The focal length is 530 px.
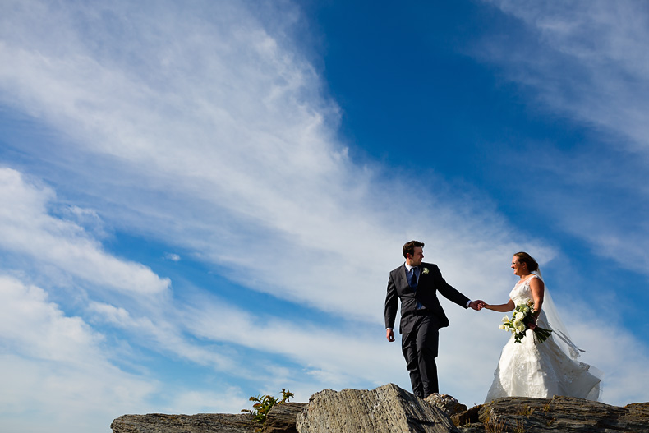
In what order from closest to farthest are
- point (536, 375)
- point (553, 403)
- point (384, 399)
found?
point (384, 399), point (553, 403), point (536, 375)

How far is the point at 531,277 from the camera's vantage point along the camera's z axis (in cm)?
1151

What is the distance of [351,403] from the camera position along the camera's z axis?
24.1 feet

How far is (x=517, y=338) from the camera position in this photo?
1104 centimetres

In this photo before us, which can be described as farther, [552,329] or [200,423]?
[552,329]

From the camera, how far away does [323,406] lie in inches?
294

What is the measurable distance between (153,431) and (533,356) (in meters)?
7.45

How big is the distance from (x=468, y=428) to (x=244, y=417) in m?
3.97

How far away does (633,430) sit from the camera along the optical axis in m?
8.45

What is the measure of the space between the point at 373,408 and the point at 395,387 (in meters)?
0.53

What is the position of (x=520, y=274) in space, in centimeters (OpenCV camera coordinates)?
(440, 129, 1186)

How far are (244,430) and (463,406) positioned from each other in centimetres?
374

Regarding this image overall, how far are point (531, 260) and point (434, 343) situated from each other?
10.5ft

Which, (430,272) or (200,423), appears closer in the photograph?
(200,423)

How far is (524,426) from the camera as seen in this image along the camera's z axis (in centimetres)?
792

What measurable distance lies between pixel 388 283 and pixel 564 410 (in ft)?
14.8

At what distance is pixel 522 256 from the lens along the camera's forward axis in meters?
11.9

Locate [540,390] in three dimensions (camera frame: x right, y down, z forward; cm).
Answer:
(426, 344, 1041)

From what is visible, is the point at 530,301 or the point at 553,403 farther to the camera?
the point at 530,301

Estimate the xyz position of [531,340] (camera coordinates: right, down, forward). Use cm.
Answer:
(432, 259, 1102)

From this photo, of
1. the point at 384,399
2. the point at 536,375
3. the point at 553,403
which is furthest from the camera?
the point at 536,375

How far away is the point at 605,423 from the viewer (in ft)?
27.7

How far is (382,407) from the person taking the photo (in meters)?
7.03
